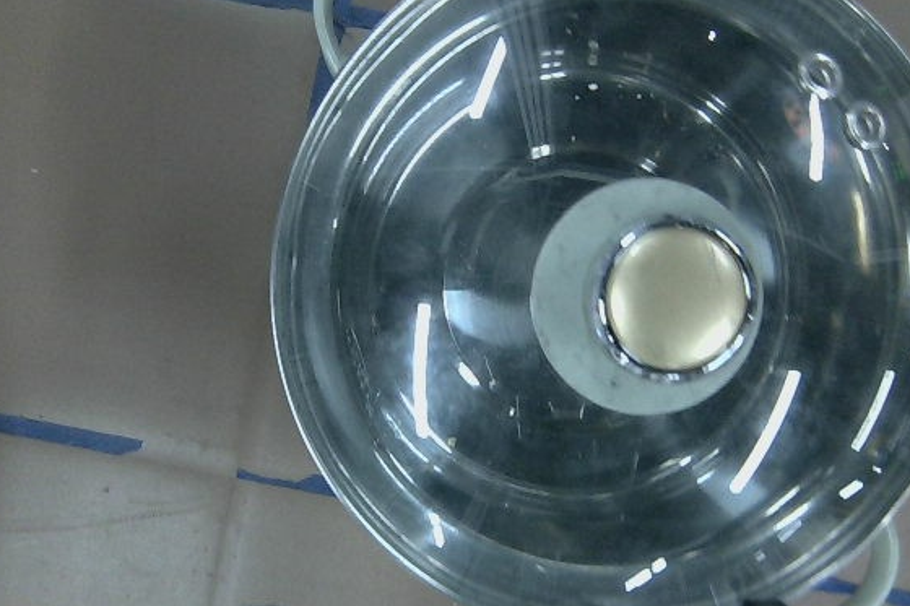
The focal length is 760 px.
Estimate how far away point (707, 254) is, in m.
0.196
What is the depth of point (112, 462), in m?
0.393
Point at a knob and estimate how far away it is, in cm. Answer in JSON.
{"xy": [676, 296], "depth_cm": 19.7}
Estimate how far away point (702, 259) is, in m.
0.196
